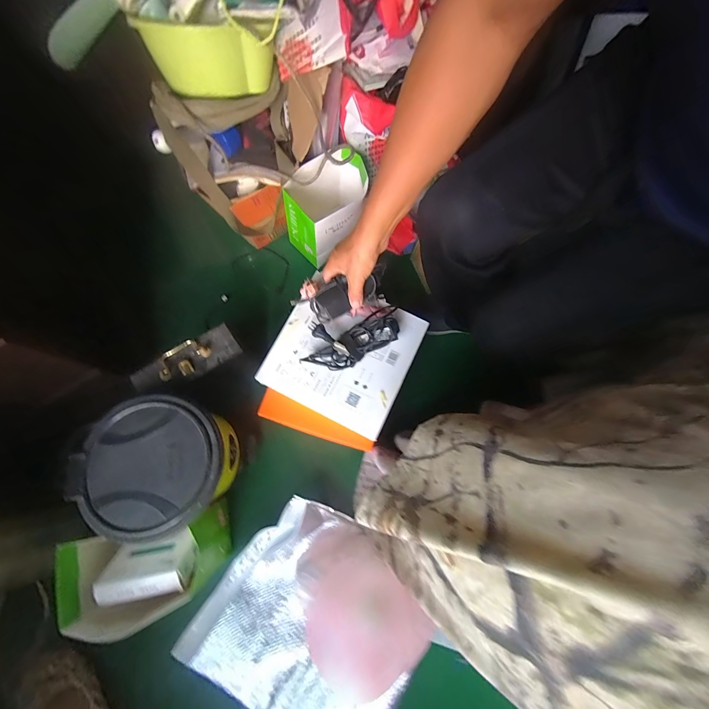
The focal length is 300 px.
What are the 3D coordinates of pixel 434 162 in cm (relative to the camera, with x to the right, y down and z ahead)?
(9.7, -23.1, 36.6)

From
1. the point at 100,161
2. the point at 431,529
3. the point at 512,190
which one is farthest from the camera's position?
the point at 100,161

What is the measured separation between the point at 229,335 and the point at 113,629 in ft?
1.647

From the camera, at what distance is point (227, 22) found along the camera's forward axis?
52.0cm

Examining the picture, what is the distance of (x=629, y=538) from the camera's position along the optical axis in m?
0.194

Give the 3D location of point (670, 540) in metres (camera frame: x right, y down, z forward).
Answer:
(0.191, 0.113, 0.184)

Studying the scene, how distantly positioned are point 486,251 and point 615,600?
41.1 centimetres

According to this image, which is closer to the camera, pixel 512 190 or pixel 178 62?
pixel 512 190

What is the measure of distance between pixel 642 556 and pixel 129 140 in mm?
1064

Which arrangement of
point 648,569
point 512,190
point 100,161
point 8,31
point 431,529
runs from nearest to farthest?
point 648,569 → point 431,529 → point 512,190 → point 8,31 → point 100,161

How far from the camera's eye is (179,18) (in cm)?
54.8

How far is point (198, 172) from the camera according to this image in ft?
2.296

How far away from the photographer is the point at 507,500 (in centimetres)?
25.1

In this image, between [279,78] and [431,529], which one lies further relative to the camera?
[279,78]

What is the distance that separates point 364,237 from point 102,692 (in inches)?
37.42

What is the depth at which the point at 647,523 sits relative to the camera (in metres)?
0.194

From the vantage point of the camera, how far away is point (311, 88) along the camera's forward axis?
621 mm

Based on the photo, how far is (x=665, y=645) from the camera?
0.553ft

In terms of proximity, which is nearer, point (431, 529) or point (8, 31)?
point (431, 529)

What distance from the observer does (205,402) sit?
716mm

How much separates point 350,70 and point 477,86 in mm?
517

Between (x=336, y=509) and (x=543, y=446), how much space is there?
1.734ft

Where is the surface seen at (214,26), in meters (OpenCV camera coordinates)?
(-0.242, -0.567, 0.525)
